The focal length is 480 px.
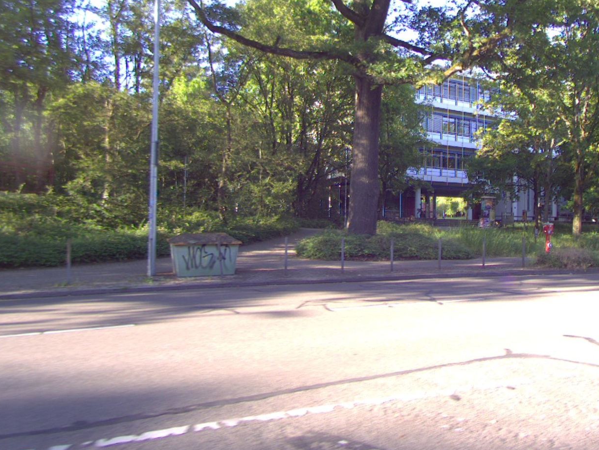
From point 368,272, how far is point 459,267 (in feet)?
9.40

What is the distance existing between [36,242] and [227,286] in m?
6.53

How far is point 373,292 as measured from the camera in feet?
30.3

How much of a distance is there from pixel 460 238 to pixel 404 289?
9.47 m

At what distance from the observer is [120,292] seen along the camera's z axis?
9.29 metres

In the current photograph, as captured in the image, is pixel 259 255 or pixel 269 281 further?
pixel 259 255

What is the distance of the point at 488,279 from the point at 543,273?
2.44 meters

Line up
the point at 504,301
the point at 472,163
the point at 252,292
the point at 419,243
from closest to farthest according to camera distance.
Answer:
the point at 504,301 → the point at 252,292 → the point at 419,243 → the point at 472,163

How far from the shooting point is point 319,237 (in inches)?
623

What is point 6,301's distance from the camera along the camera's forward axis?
8.65 metres

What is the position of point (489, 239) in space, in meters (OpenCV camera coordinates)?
(7.38, 0.55, 18.07)

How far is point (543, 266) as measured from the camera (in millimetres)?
13957

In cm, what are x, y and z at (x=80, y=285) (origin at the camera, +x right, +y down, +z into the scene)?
(-437, 115, 1019)

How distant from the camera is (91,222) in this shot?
16149 millimetres

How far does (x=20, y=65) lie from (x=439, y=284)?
9.72 metres

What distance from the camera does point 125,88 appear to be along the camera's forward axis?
16.6 m

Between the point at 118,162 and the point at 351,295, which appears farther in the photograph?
the point at 118,162

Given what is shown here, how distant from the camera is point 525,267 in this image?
1376 centimetres

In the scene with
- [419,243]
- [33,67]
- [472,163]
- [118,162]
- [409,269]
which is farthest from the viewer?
[472,163]

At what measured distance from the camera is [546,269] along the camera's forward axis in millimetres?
13812

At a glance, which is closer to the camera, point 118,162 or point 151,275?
point 151,275

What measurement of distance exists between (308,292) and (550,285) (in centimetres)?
534

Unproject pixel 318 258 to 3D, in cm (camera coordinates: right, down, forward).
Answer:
(58, 96, 1462)
